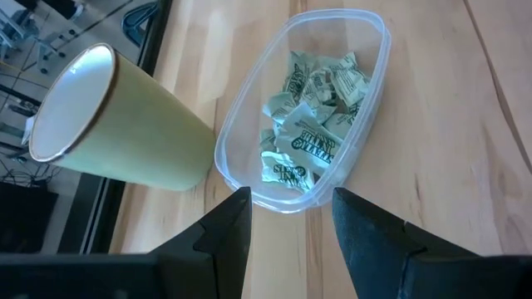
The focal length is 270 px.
Viewing this photo upside down, on which side of the cup does the green-and-white packet near <305, 140> appear: right or left? left
Cutting the photo along a vertical line between the cup and the green-and-white packet near <305, 140>, which half, left or right, would the cup end up in? left
